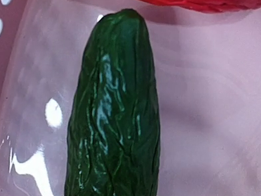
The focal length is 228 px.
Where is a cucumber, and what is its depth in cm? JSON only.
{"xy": [116, 133], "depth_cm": 7.2}
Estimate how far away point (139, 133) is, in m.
0.073
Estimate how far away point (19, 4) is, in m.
0.094
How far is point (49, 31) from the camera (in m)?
0.105
